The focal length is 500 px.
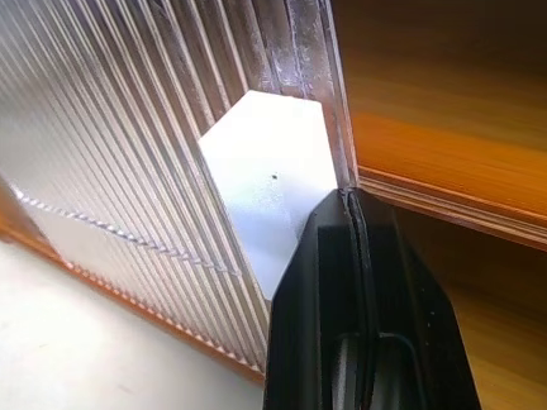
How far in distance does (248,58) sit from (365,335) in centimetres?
6.4

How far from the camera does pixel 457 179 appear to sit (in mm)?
245

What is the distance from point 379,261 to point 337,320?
0.045ft

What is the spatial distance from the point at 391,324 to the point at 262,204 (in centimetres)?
4.7

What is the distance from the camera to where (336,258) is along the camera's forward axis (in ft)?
0.278

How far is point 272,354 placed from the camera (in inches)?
2.85

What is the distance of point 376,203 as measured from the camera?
0.103 m

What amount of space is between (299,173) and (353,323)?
40 millimetres

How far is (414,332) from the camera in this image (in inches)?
2.79

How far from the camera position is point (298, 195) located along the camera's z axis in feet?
0.352

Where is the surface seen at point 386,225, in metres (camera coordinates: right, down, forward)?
(0.022, 0.004, 0.093)

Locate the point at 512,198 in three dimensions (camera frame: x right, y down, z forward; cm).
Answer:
(11.6, -0.3, 23.4)

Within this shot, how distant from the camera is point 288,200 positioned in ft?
0.352

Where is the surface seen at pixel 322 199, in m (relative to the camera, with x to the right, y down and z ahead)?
(0.011, -0.001, 0.106)

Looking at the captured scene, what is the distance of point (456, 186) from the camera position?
24.6cm

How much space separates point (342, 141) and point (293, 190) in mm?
15

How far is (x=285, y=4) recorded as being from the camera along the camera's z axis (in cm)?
9.4
